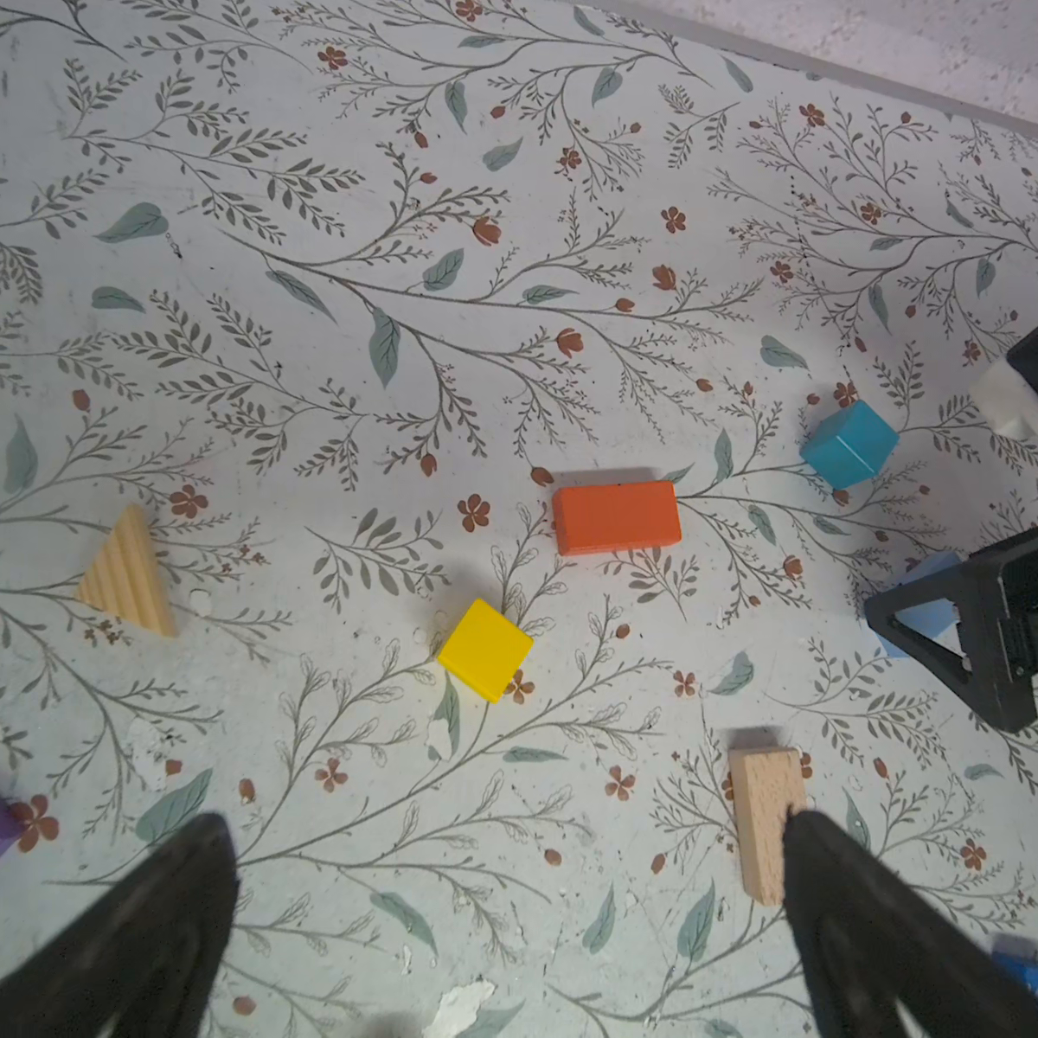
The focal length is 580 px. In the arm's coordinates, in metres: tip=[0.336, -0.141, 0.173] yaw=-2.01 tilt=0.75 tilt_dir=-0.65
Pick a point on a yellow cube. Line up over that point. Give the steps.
Yellow cube: at (486, 650)
Where the gripper would land: (433, 745)
Offset right in the picture ≈ 0.018 m
Offset up in the picture ≈ 0.037 m
Picture right, in the arm's axes = (cos(yaw), sin(yaw)) = (cos(-2.01), sin(-2.01)) = (-0.425, -0.905)
Picture up, in the arm's axes = (-sin(yaw), cos(yaw)) = (0.905, -0.425)
Move = offset right × picture right + offset up × picture up = 0.018 × (-0.425, -0.905) + 0.037 × (0.905, -0.425) = (0.026, -0.032) m
Target = tip + move = (0.336, -0.141) + (0.026, -0.032) = (0.362, -0.173) m
Distance to move = √(0.026² + (-0.032)²) = 0.041 m
Lined up to begin with (within 0.02 m)? 0.041 ≥ 0.02, so no
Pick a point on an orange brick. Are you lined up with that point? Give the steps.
Orange brick: at (624, 516)
Where the gripper would land: (433, 745)
Offset right in the picture ≈ 0.088 m
Offset up in the picture ≈ 0.099 m
Picture right, in the arm's axes = (cos(yaw), sin(yaw)) = (cos(-2.01), sin(-2.01)) = (-0.425, -0.905)
Picture up, in the arm's axes = (-sin(yaw), cos(yaw)) = (0.905, -0.425)
Move = offset right × picture right + offset up × picture up = 0.088 × (-0.425, -0.905) + 0.099 × (0.905, -0.425) = (0.052, -0.122) m
Target = tip + move = (0.336, -0.141) + (0.052, -0.122) = (0.388, -0.263) m
Distance to move = √(0.052² + (-0.122)²) = 0.133 m
Lined up (within 0.02 m)? 0.133 ≥ 0.02, so no
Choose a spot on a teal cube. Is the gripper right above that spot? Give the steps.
Teal cube: at (849, 445)
Where the gripper would land: (433, 745)
Offset right in the picture ≈ 0.210 m
Offset up in the picture ≈ 0.138 m
Picture right, in the arm's axes = (cos(yaw), sin(yaw)) = (cos(-2.01), sin(-2.01)) = (-0.425, -0.905)
Picture up, in the arm's axes = (-sin(yaw), cos(yaw)) = (0.905, -0.425)
Move = offset right × picture right + offset up × picture up = 0.210 × (-0.425, -0.905) + 0.138 × (0.905, -0.425) = (0.036, -0.249) m
Target = tip + move = (0.336, -0.141) + (0.036, -0.249) = (0.372, -0.390) m
Distance to move = √(0.036² + (-0.249)²) = 0.252 m
Lined up (within 0.02 m)? 0.252 ≥ 0.02, so no
